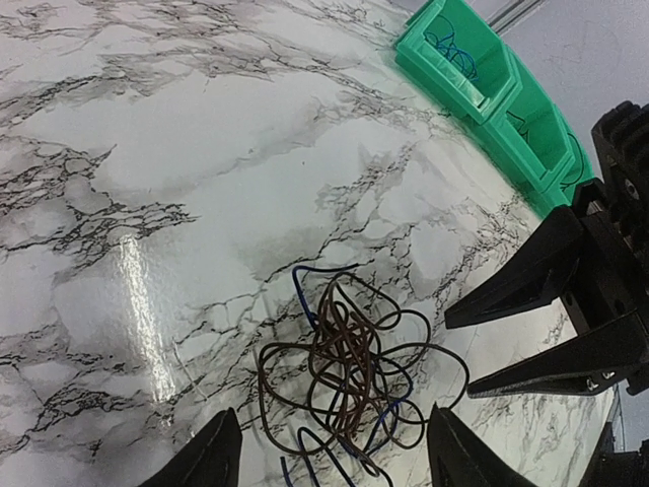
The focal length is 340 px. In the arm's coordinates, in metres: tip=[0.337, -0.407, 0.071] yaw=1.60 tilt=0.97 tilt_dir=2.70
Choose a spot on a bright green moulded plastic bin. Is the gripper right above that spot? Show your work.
Bright green moulded plastic bin: pixel (446, 89)
Where the gripper would land: (260, 413)
Gap right in the picture ≈ 0.162 m
Gap up in the picture ≈ 0.280 m
Picture right, in the arm's axes = (cos(yaw), sin(yaw)) = (cos(1.60), sin(1.60)) = (-0.029, 1.000)
Picture up, in the arm's axes = (-sin(yaw), cos(yaw)) = (-1.000, -0.029)
Move = gap right × picture right + gap up × picture up = 0.162 × (-0.029, 1.000) + 0.280 × (-1.000, -0.029) = (-0.285, 0.154) m
New position = tip + move = (0.337, -0.407) + (-0.285, 0.154) = (0.052, -0.253) m
Length of the move = √((-0.285)² + 0.154²) = 0.324 m
Lined up (within 0.02 m)? 0.324 ≥ 0.02, so no
